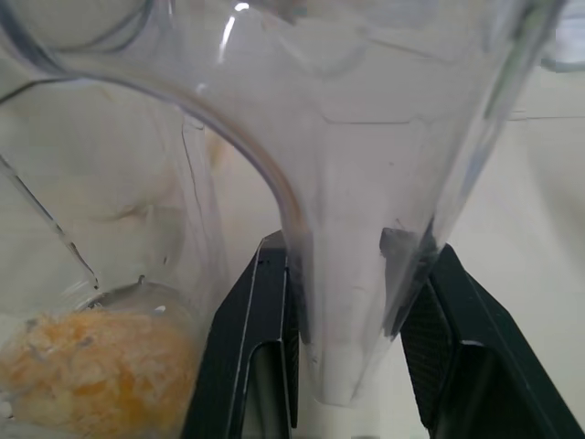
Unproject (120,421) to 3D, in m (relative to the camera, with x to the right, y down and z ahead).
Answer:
(-0.044, 0.054, 0.095)

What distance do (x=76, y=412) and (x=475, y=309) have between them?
0.101 meters

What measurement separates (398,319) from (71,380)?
87 mm

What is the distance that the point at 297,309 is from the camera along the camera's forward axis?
2.84 inches

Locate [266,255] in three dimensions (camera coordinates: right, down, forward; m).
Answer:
(-0.004, 0.007, 0.074)

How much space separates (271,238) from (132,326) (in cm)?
6.2

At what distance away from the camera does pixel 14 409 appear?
99mm

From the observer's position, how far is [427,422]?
2.78 inches

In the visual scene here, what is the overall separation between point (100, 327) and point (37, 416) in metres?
0.025

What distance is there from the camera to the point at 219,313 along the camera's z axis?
0.064m

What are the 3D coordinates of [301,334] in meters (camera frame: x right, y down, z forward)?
(0.003, 0.025, 0.079)

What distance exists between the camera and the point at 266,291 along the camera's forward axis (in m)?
0.067

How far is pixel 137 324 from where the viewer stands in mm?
112

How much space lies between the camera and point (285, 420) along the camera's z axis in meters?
0.067

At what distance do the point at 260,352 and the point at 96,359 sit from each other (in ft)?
0.220

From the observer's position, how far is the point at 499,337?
2.39 inches

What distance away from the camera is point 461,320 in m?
0.062
